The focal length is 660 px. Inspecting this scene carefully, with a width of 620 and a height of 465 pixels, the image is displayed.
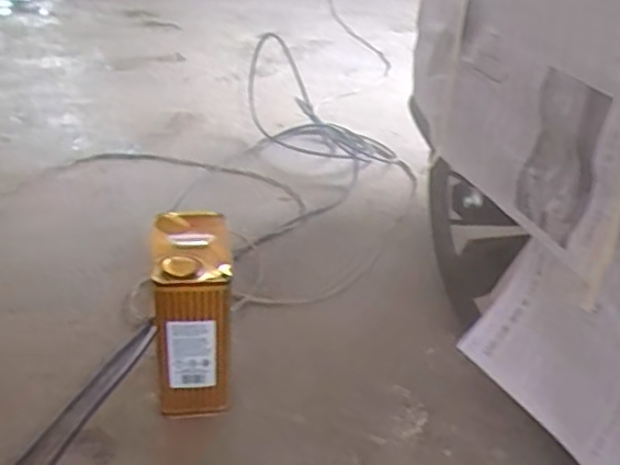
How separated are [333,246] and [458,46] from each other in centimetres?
49.5

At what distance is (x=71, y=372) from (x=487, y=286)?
2.279 ft

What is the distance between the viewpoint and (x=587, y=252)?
82.7 cm

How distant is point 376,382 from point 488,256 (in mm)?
291

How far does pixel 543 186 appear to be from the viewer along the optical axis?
0.903m

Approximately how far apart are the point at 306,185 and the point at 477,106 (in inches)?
23.38

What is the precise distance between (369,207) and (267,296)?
0.441 m

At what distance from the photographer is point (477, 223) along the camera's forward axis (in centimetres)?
114.5

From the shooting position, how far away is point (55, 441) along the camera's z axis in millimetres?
833

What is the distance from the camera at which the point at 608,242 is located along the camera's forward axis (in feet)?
2.610

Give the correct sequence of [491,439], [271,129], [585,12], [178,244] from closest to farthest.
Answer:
1. [585,12]
2. [178,244]
3. [491,439]
4. [271,129]

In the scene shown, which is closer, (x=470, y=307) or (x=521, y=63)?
(x=521, y=63)

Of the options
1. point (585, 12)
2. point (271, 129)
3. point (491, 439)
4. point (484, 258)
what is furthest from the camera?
point (271, 129)

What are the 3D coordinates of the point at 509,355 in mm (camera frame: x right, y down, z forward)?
(290, 179, 963)

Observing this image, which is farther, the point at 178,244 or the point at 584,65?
the point at 178,244

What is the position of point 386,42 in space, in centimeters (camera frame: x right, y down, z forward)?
(30.0, -74.3, 258.4)

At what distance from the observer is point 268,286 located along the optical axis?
121.0cm

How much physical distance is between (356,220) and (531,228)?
0.600 m

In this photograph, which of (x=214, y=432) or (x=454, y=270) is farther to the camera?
(x=454, y=270)

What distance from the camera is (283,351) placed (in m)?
1.025

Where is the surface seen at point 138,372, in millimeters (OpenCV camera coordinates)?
(-243, 198, 939)

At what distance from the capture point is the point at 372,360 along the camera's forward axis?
3.477ft

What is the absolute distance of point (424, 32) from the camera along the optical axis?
130.1 centimetres
